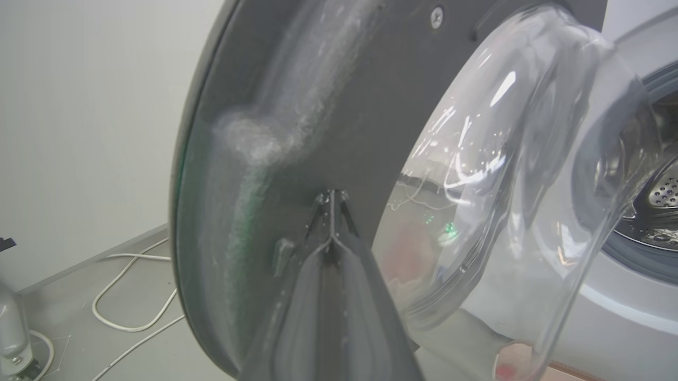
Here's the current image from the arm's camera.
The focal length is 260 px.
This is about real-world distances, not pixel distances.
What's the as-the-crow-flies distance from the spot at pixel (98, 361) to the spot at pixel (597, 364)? 100.9cm
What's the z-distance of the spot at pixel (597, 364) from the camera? 45.8cm
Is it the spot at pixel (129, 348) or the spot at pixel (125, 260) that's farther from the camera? The spot at pixel (125, 260)
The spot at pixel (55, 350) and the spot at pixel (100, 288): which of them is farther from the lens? The spot at pixel (100, 288)
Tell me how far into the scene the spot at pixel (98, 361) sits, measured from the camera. 51.6cm
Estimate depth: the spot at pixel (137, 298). 64.5cm
